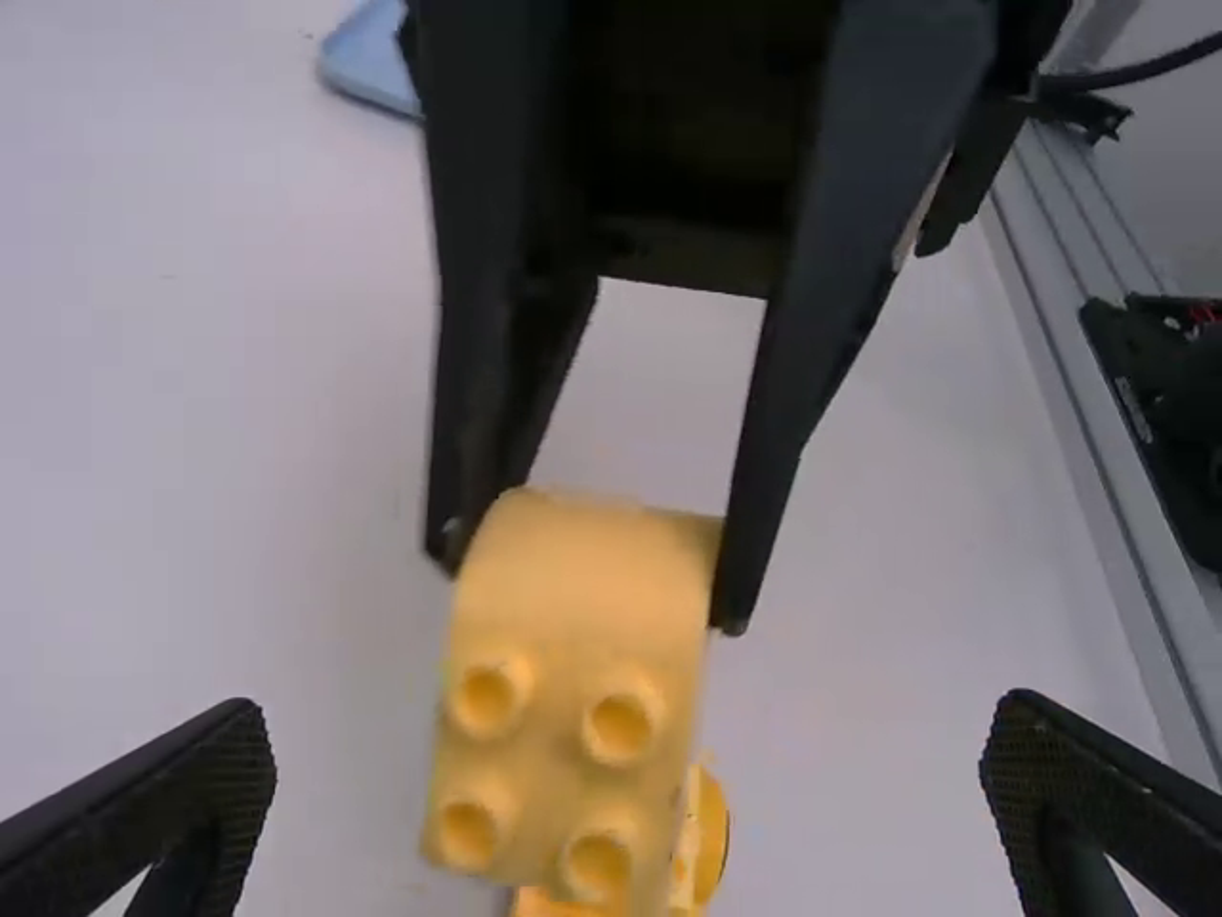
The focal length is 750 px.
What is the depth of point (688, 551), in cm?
9.2
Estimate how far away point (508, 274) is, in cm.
9.2
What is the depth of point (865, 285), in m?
0.084
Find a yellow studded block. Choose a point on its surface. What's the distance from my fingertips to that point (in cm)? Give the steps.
Where the fingertips would meet: pixel (631, 736), depth ≈ 9.5 cm
Yellow studded block: pixel (579, 621), depth ≈ 8.6 cm
Ahead = object depth − fingertip depth = 8.6 − 9.5 = -0.9 cm
Right of the fingertips ≈ -0.6 cm
Down from the fingertips ≈ -1.6 cm
Straight-line distance = √(ahead² + right² + down²) = √((-0.9)² + (-0.6)² + (-1.6)²) = 1.9 cm
